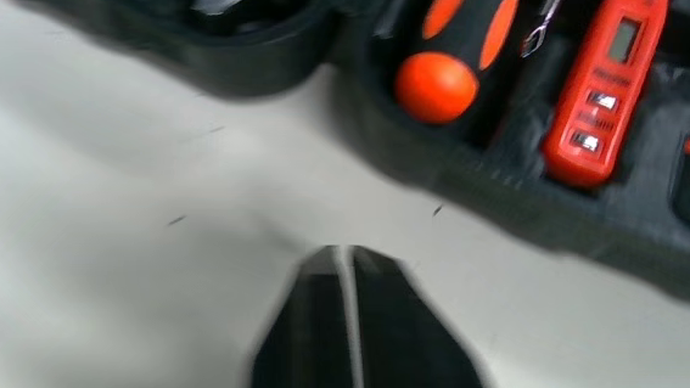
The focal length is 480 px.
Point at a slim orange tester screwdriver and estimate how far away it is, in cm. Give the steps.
Position in the image: (582, 146)
Edges: (581, 51), (646, 73)
Span in the image = sqrt((646 - 581)^2 + (73 - 51)^2) = 69 px
Physical span: about 1.7 cm
Depth = focal length * physical span / span in the image = 480 * 1.7 / 69 = 11.8 cm
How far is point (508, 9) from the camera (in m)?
0.13
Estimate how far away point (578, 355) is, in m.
0.11
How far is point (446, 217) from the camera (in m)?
0.13
